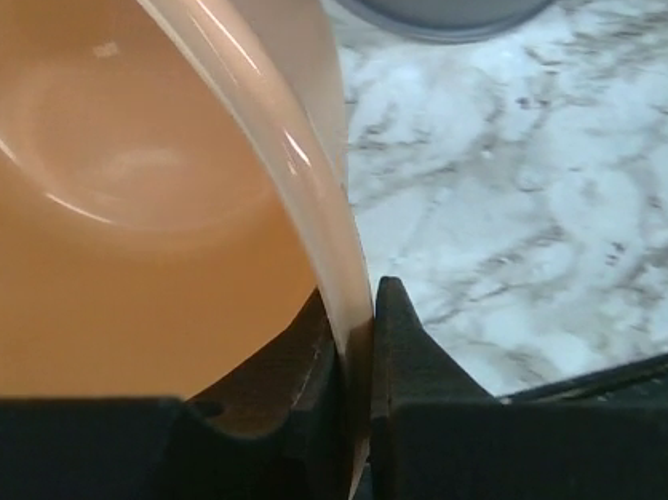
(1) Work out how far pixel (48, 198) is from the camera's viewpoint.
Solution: 0.206 m
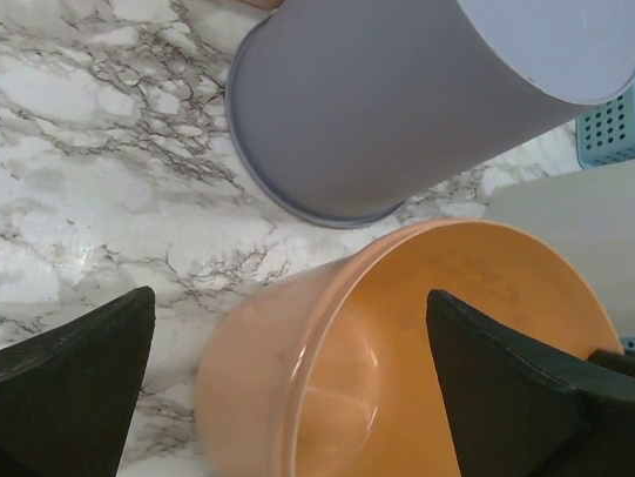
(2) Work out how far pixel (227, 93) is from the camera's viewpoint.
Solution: 0.450 m
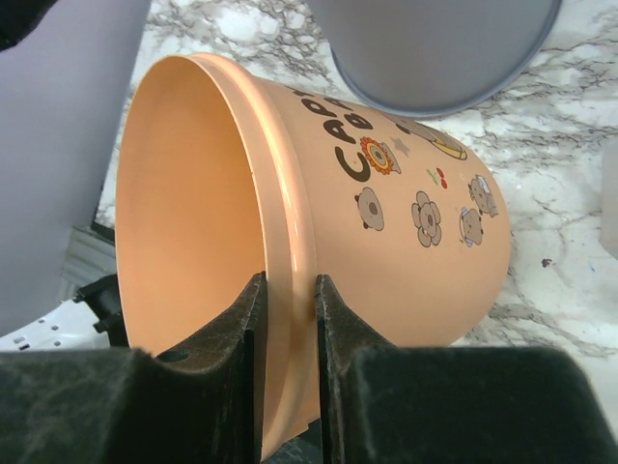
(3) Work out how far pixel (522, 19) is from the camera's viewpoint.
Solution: 0.327 m
